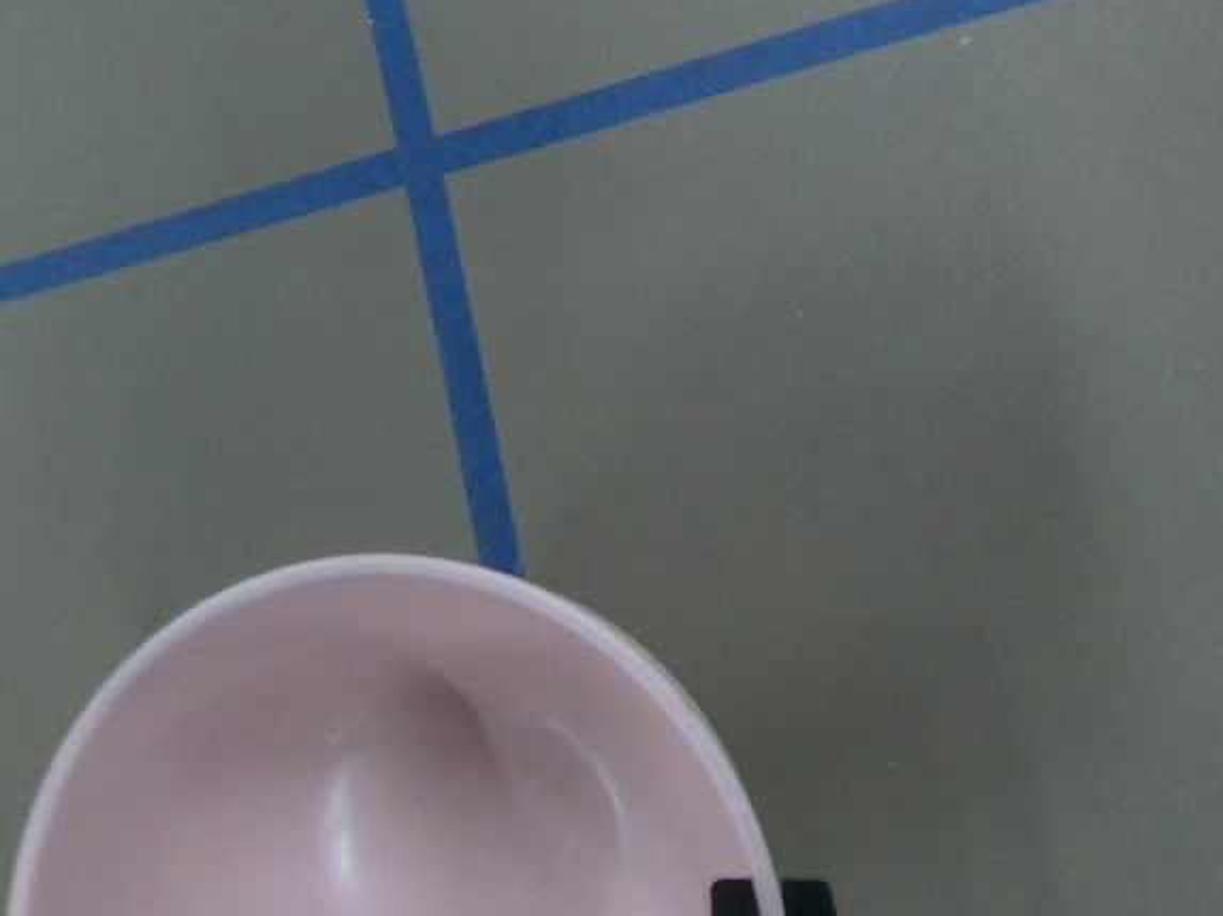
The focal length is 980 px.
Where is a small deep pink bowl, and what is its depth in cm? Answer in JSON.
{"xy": [376, 735], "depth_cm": 20.1}
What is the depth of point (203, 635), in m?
0.17
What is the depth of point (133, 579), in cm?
23.9
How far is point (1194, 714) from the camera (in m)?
0.20
